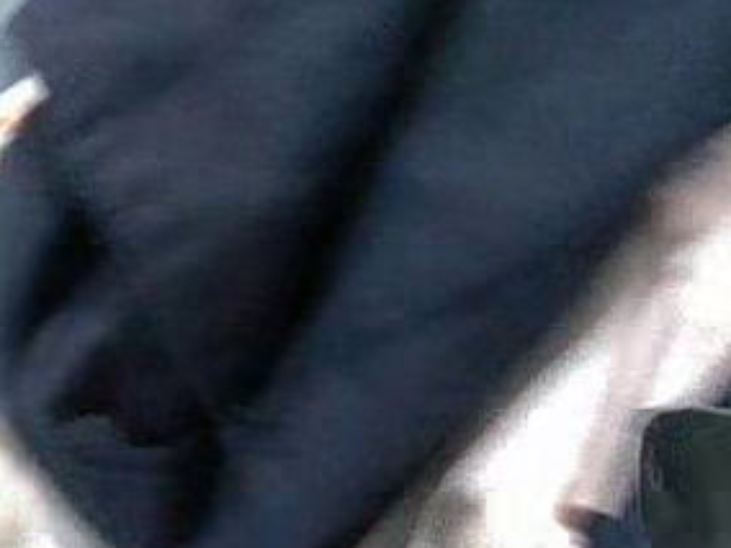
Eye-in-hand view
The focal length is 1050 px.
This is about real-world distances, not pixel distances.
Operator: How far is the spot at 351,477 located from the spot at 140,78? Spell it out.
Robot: three inches
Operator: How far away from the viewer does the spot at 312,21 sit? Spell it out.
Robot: six inches
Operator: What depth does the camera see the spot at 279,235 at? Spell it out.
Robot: six inches
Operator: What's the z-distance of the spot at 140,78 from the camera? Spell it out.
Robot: six inches
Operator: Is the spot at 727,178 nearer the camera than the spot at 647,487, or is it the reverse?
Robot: the spot at 647,487
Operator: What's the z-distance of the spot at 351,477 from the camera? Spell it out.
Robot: six inches
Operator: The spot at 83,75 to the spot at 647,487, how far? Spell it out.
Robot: four inches
